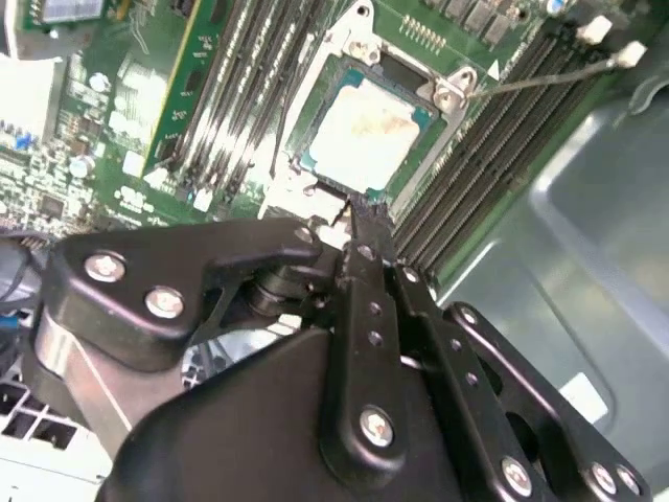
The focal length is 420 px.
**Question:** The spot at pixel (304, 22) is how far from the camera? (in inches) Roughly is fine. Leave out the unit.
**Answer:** 7

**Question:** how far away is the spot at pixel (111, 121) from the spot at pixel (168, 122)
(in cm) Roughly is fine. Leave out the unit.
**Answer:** 5

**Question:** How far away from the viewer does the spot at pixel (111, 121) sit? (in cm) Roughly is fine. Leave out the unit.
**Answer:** 20

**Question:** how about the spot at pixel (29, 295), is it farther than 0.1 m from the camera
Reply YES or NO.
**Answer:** YES.

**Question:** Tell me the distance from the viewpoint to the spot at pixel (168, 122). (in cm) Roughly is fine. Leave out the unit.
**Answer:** 18

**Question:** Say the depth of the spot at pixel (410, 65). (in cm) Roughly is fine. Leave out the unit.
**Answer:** 19

